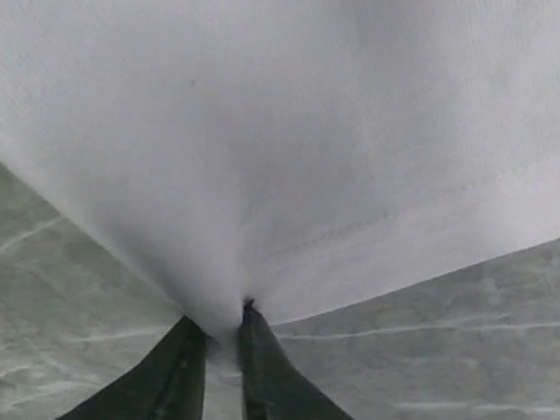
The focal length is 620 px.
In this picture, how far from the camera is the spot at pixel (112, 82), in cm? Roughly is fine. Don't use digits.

ten centimetres

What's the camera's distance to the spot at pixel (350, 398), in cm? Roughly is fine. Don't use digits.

nineteen centimetres

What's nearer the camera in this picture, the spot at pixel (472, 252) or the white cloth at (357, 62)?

the white cloth at (357, 62)

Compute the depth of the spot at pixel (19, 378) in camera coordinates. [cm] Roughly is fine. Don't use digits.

fifteen centimetres

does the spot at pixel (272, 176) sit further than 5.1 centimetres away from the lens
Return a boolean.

true

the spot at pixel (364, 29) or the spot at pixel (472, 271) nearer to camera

the spot at pixel (364, 29)

